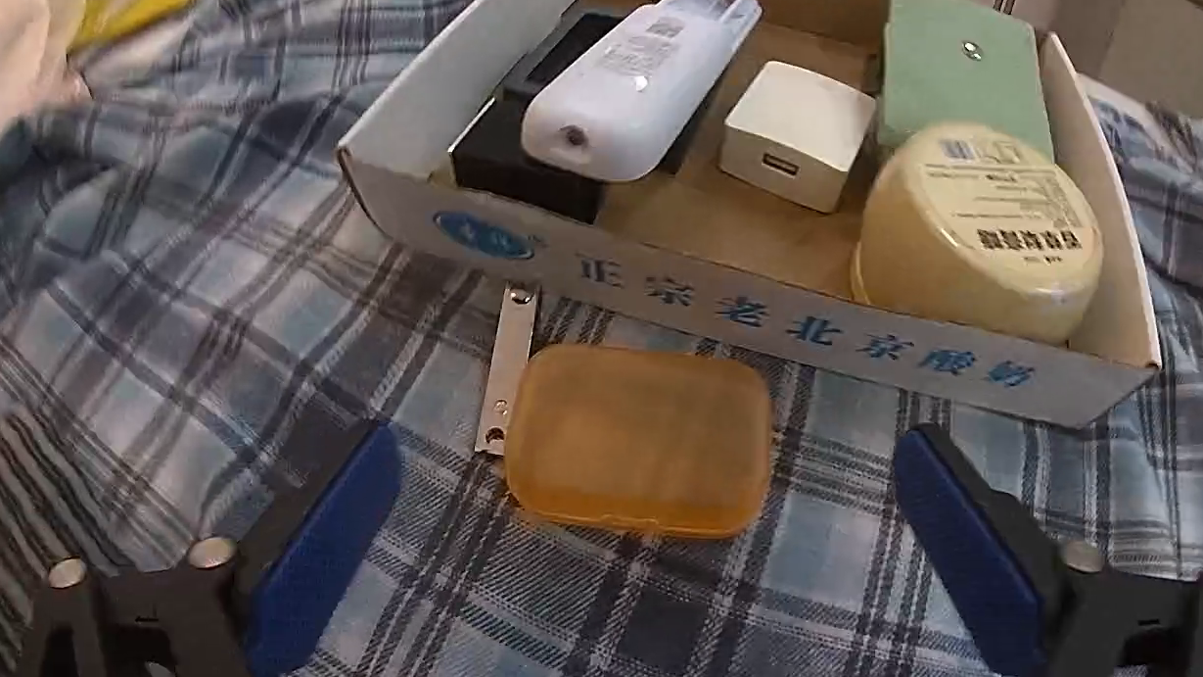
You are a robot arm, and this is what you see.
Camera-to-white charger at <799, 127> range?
7.6 inches
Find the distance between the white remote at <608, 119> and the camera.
6.0 inches
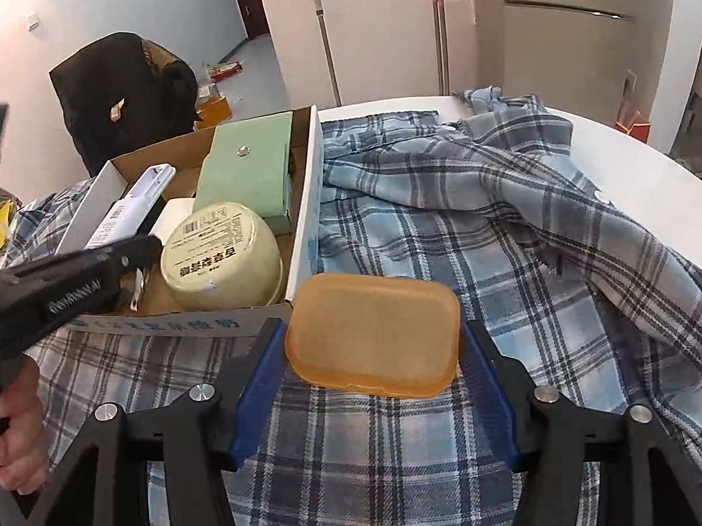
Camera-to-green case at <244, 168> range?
9.2 inches
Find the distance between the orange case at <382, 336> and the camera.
4.4 inches
